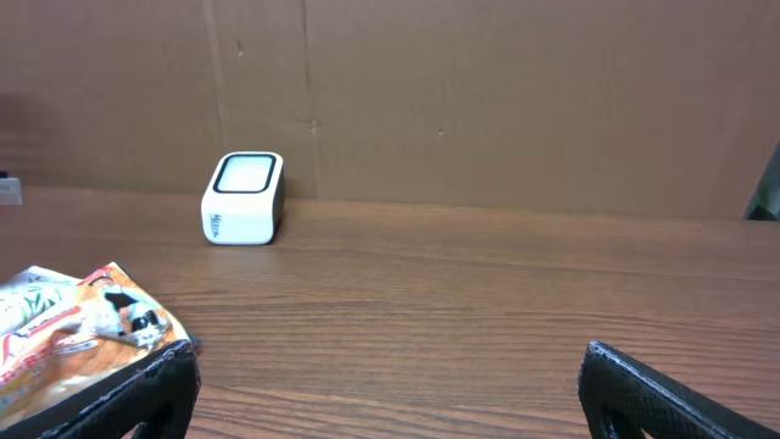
Input: Relative to the gripper, how far over to the left or right is the snack packet near x=101, y=323?
Output: That's 0.220 m to the left.
Input: Moving forward 0.4 m along where it's aimed, does the hand stay short of the snack packet near x=101, y=323?
Output: No
